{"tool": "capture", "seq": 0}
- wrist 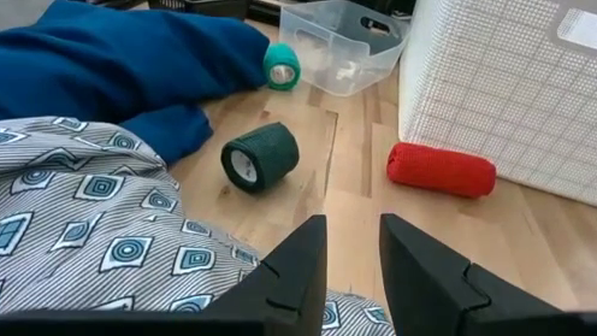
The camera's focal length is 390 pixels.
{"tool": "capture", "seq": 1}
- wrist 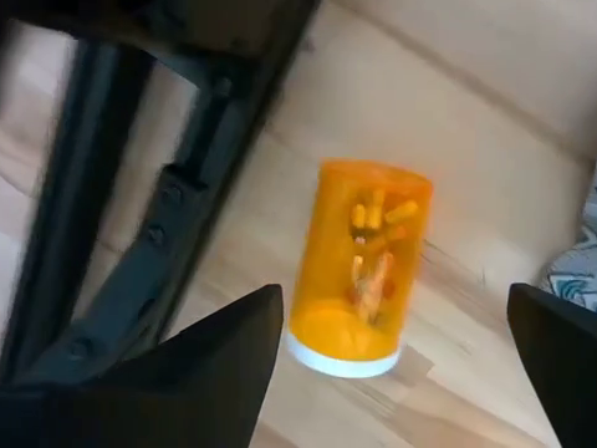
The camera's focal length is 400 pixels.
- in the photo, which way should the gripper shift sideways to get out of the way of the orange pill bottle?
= right
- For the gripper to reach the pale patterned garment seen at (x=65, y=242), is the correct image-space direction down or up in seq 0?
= down
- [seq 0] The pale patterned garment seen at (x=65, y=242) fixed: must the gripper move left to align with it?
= yep
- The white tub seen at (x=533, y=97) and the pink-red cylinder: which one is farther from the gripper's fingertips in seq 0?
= white tub
